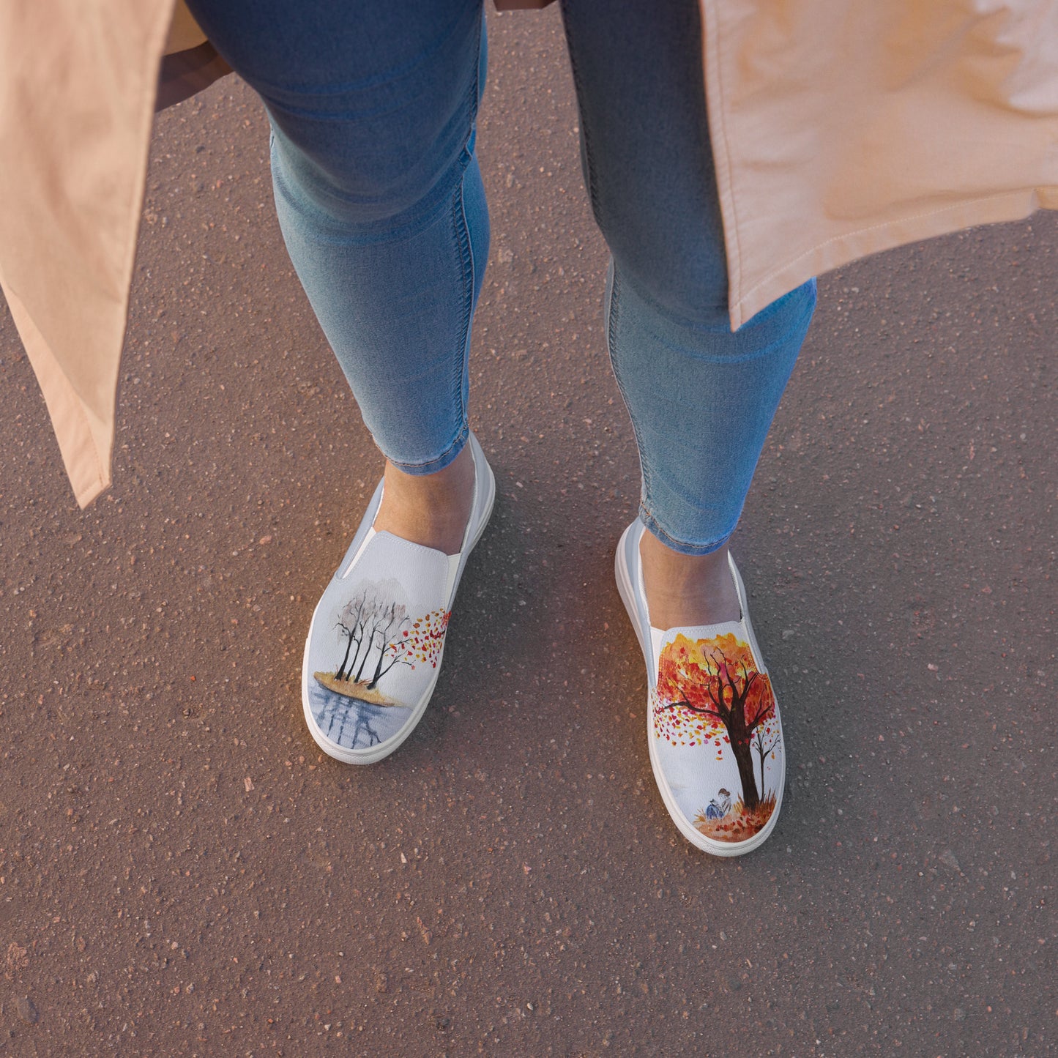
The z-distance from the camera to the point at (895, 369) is thirty-eight inches.
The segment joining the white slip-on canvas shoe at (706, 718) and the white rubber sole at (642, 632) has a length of three inches.
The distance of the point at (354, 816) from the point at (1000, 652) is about nineteen inches.
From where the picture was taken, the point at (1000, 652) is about thirty-five inches away.
